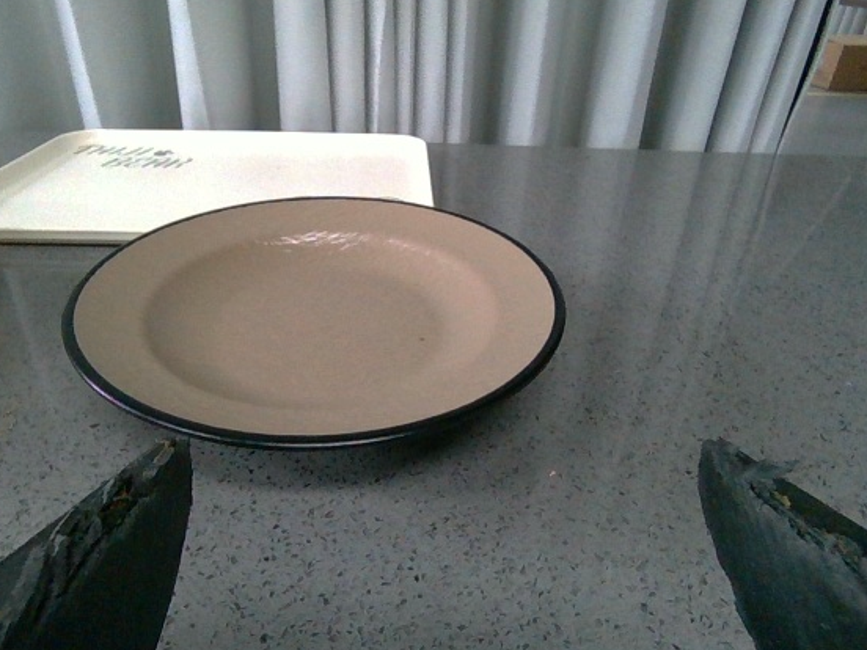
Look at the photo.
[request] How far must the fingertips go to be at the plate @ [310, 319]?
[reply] 9.1 in.
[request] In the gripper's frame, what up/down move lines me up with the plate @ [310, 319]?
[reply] 3.7 in down.
